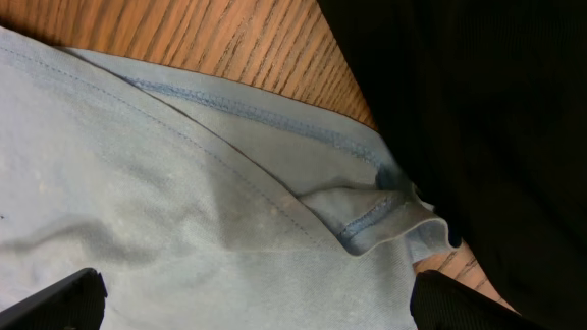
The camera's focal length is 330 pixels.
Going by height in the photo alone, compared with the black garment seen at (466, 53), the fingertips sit lower.
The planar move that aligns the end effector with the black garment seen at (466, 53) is 7.8 centimeters right and 5.8 centimeters up.
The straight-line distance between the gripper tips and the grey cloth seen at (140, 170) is 10.2 centimeters.
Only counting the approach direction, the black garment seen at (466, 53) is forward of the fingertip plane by 5.8 centimeters.
